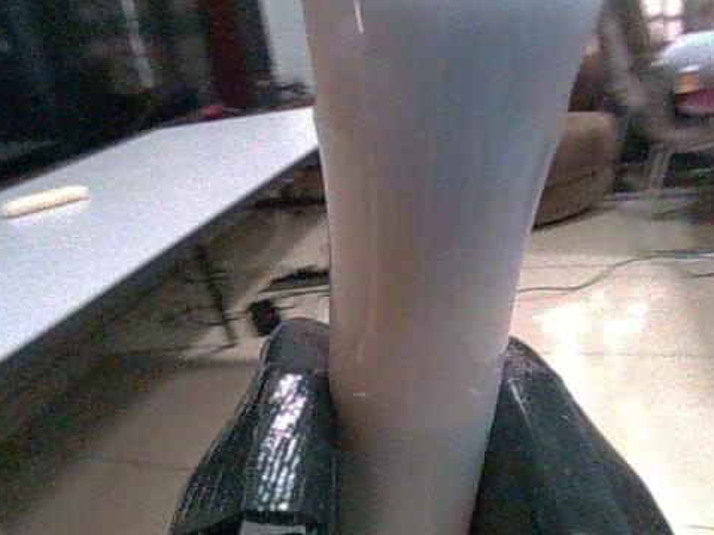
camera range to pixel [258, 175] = 855 mm
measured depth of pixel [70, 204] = 883 mm
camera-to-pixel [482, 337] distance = 63 mm
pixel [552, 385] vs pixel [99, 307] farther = Pixel [99, 307]
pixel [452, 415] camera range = 66 mm
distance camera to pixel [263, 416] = 62 mm
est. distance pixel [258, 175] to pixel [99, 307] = 357 mm
